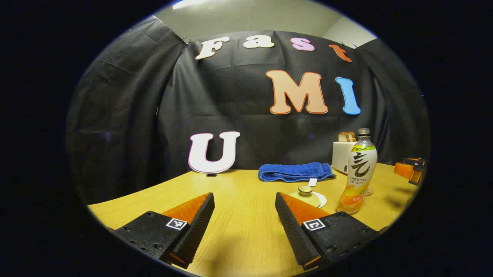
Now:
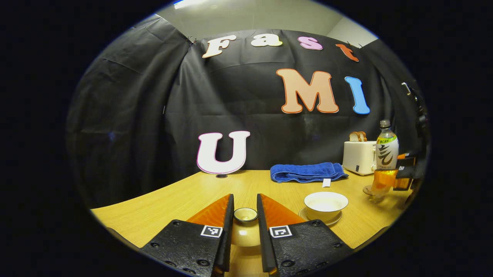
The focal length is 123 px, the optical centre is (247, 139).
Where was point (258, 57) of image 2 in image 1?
[249, 59]
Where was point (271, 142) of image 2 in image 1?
[260, 142]
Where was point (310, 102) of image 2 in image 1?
[299, 103]
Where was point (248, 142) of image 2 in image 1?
[238, 142]
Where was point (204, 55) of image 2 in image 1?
[197, 57]
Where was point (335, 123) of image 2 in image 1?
[324, 124]
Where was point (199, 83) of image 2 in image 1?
[191, 84]
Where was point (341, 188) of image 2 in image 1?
[327, 187]
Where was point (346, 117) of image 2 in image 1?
[335, 117]
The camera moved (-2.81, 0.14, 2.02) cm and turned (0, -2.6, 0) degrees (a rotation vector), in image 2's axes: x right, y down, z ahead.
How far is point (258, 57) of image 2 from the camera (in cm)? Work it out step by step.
In image 1: (249, 59)
Lens distortion: too large to triangulate
Depth ~ 67.6 cm
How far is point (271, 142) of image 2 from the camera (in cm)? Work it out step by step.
In image 1: (260, 142)
Lens distortion: small
Without the rotation = (260, 142) rotated by (0, 2.6, 0) degrees = (266, 142)
Parallax in x = 266 - 271 = -5 px, too small to triangulate
Depth ~ 69.2 cm
